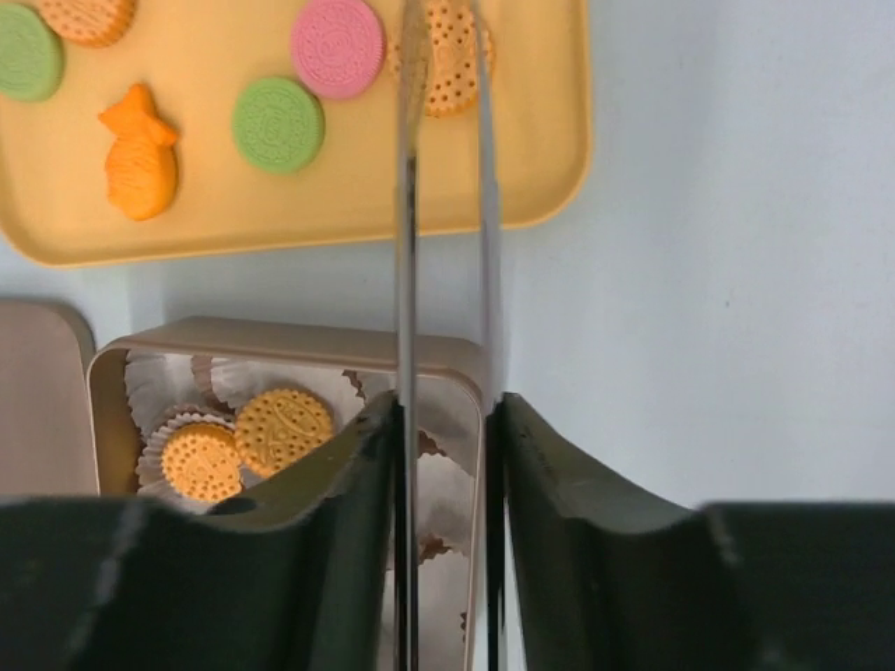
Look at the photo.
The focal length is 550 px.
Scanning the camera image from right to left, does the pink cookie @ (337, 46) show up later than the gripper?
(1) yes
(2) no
1

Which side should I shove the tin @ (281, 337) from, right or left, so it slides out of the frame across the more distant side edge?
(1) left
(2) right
1

